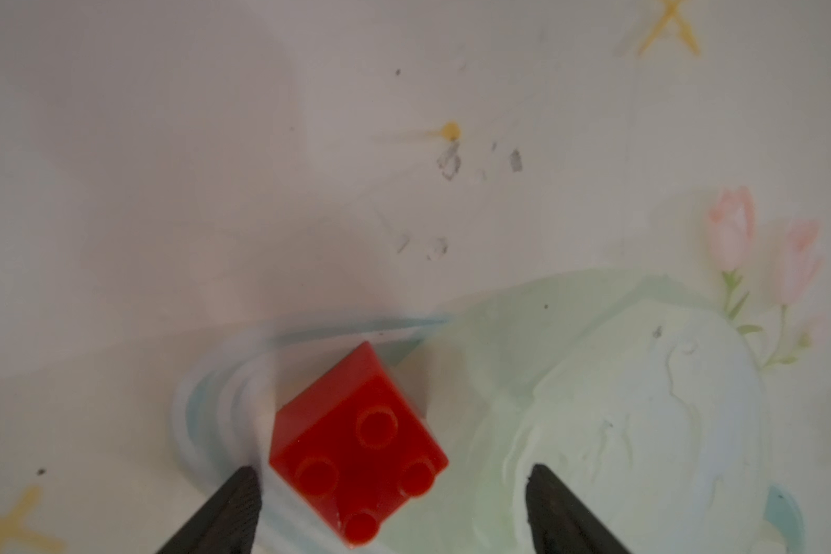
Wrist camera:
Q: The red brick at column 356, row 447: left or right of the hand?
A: left
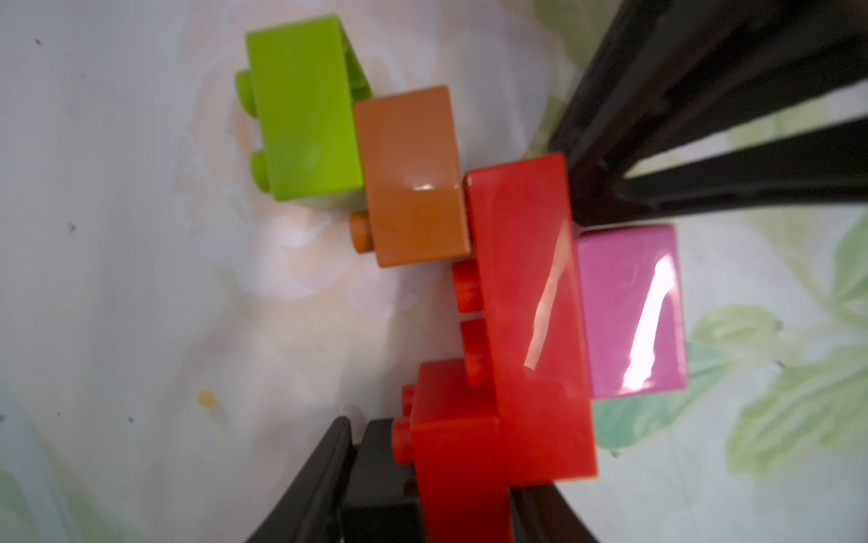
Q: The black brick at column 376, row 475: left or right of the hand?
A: left
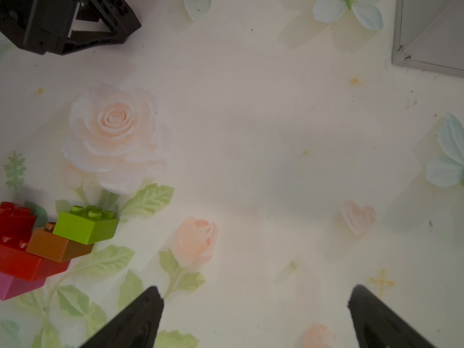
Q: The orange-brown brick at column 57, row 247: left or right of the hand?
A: left
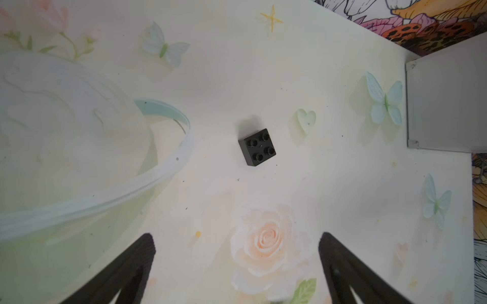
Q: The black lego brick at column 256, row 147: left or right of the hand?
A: right
